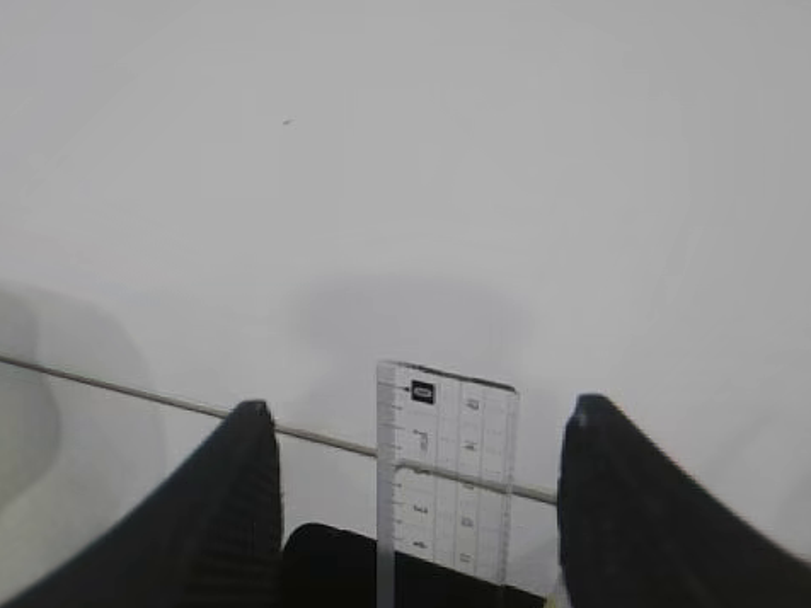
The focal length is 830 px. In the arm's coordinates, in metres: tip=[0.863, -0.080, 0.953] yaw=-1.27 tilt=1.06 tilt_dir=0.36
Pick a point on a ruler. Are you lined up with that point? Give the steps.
Ruler: at (447, 424)
Spot straight below the gripper: (454, 588)
Offset right in the picture ≈ 0.002 m
Offset up in the picture ≈ 0.022 m
Picture right, in the arm's axes = (cos(yaw), sin(yaw)) = (cos(-1.27), sin(-1.27)) = (0.296, -0.955)
Picture up, in the arm's axes = (-sin(yaw), cos(yaw)) = (0.955, 0.296)
Move = offset right × picture right + offset up × picture up = 0.002 × (0.296, -0.955) + 0.022 × (0.955, 0.296) = (0.022, 0.005) m
New position = tip + move = (0.863, -0.080) + (0.022, 0.005) = (0.885, -0.075) m
Distance to move = √(0.022² + 0.005²) = 0.023 m
Lined up (within 0.02 m)? 0.023 ≥ 0.02, so no
